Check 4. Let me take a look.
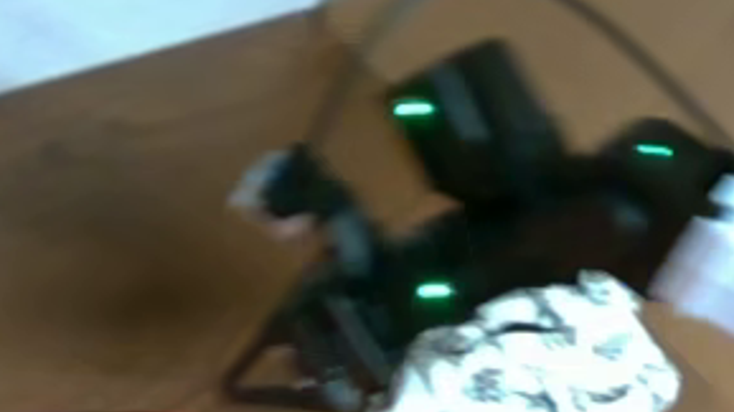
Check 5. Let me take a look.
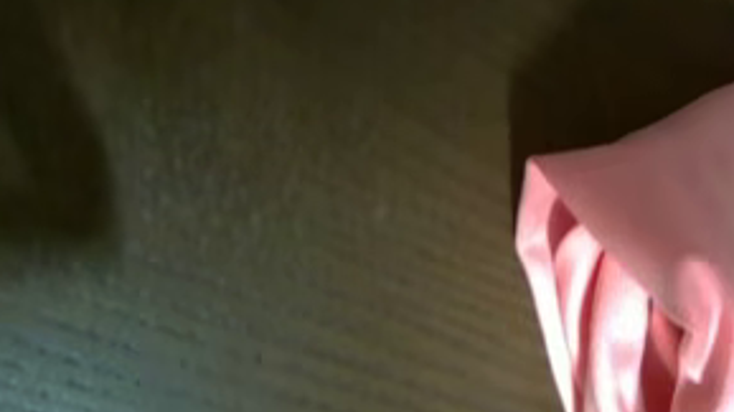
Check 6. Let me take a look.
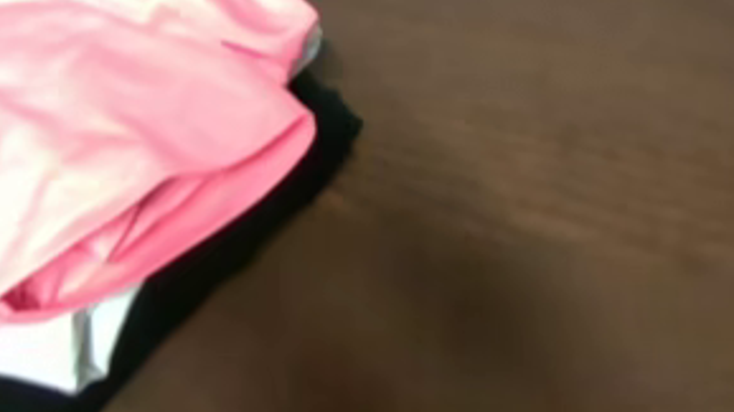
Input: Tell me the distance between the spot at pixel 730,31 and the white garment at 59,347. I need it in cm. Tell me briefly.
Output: It comes to 42.9 cm.
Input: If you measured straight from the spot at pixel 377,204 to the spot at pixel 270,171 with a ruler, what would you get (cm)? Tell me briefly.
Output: Roughly 9.2 cm in a straight line.
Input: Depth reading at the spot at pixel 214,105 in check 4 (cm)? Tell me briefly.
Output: Approximately 92.6 cm.
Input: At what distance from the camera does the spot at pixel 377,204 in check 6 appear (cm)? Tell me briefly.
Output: I'd say 43.3 cm.
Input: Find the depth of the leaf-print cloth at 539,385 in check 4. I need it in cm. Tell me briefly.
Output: Looks like 77.3 cm.
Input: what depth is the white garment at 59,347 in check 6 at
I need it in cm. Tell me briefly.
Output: 31.6 cm or so.
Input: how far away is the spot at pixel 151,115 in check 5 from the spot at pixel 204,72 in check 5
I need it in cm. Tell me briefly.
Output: Around 1.0 cm, point to point.
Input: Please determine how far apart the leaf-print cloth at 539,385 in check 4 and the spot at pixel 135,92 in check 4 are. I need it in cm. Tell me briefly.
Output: 50.4 cm
